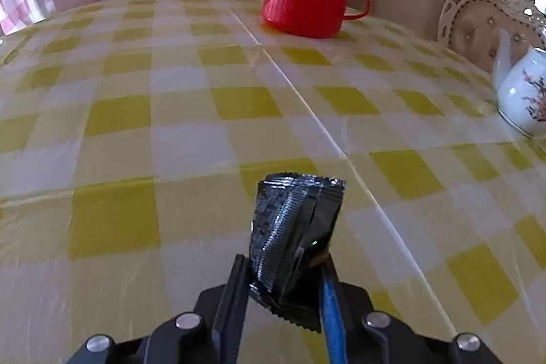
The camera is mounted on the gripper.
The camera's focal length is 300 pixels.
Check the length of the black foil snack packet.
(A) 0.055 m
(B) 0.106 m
(A)
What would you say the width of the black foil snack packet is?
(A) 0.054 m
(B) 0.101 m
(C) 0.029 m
(C)
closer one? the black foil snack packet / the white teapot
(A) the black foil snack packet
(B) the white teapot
(A)
